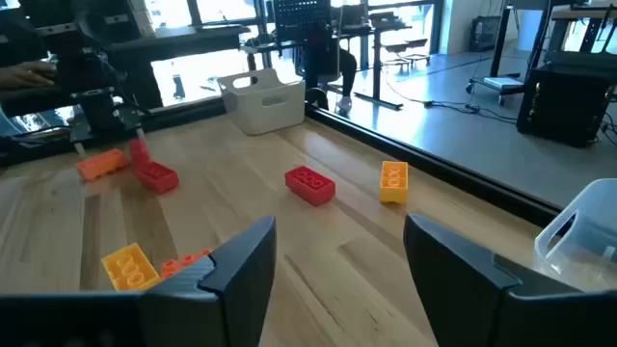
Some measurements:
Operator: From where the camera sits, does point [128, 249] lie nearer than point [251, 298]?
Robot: Nope.
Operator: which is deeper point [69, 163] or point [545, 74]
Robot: Point [545, 74].
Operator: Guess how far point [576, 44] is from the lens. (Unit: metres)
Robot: 2.533 m.
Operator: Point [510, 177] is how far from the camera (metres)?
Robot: 1.914 m.
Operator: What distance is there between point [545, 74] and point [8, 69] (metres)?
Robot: 2.838 m.
